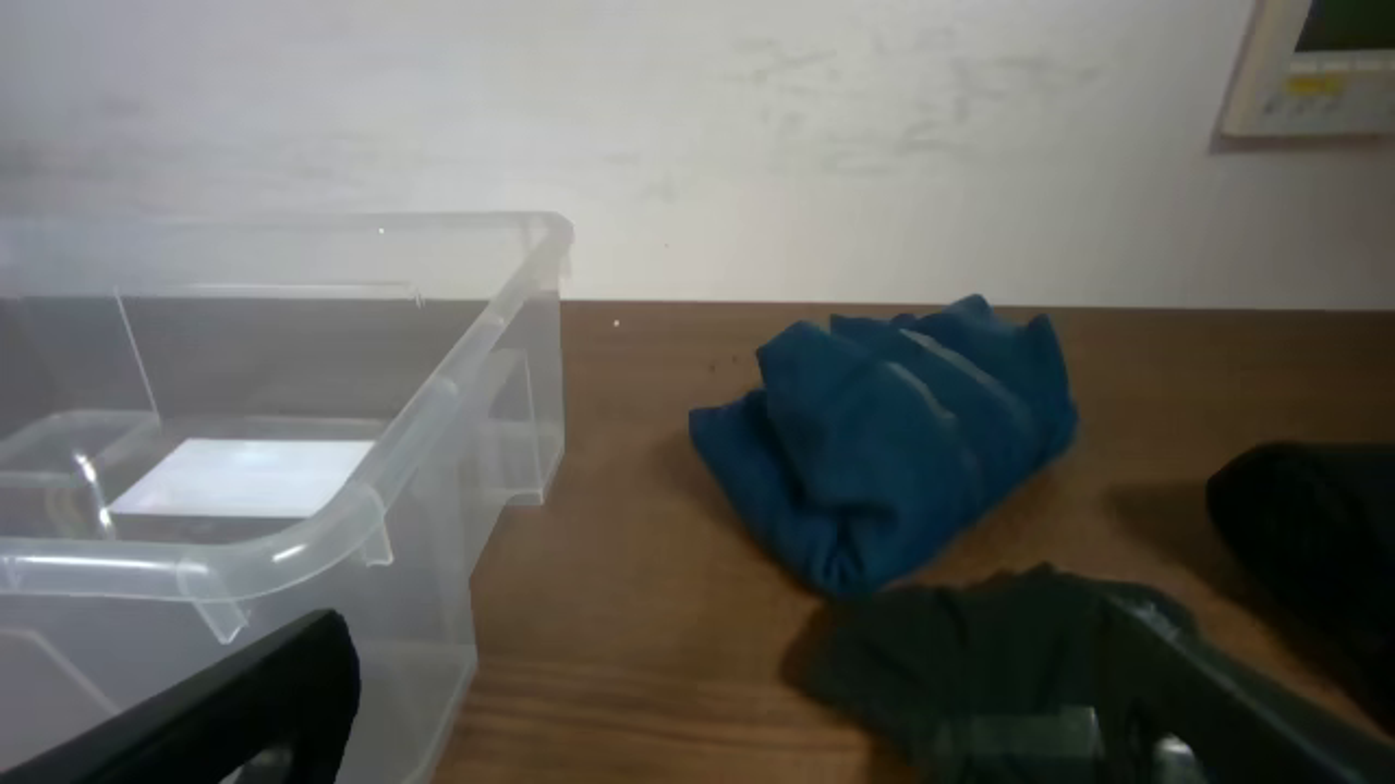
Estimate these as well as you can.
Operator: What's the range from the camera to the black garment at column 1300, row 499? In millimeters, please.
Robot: approx. 282 millimeters
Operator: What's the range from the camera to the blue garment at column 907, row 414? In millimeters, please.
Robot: approx. 304 millimeters
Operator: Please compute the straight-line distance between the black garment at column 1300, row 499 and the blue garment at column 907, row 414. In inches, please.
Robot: approx. 6.2 inches
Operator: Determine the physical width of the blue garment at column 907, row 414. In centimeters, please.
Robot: approx. 11.4 centimeters
